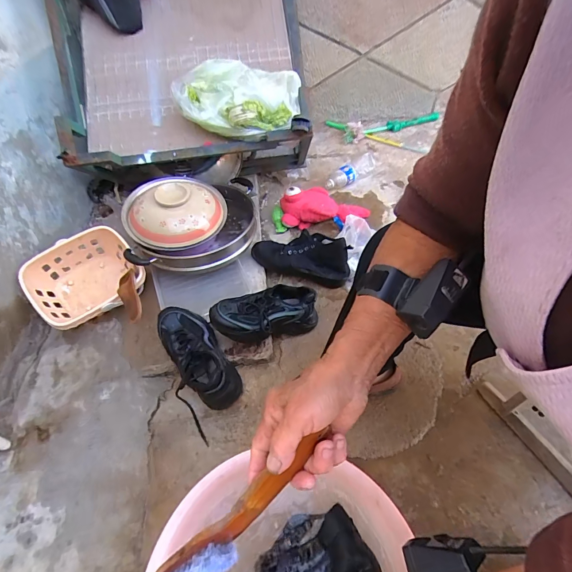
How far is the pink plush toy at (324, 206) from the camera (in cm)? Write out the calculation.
Opposite edges: (282, 221), (370, 211)
Physical size across the view ≈ 27.8 cm
Size in the image = √((370 - 282)² + (221 - 211)²) = 89 px
Focal length ≈ 340 px
Depth = focal length · physical size / size in the image = 340 · 27.8 / 89 = 106.2 cm
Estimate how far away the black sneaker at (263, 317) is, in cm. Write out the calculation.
Opposite edges: (210, 322), (315, 302)
Physical size across the view ≈ 24.9 cm
Size in the image = √((315 - 210)² + (322 - 302)²) = 107 px
Depth = focal length · physical size / size in the image = 340 · 24.9 / 107 = 79.1 cm
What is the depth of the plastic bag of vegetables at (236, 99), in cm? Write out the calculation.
Opposite edges: (171, 87), (300, 111)
Physical size across the view ≈ 34.6 cm
Size in the image = √((300 - 171)² + (111 - 87)²) = 131 px
Depth = focal length · physical size / size in the image = 340 · 34.6 / 131 = 89.8 cm
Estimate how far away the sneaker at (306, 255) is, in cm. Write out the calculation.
Opposite edges: (251, 249), (350, 270)
Physical size across the view ≈ 27.6 cm
Size in the image = √((350 - 251)² + (270 - 249)²) = 101 px
Depth = focal length · physical size / size in the image = 340 · 27.6 / 101 = 92.9 cm
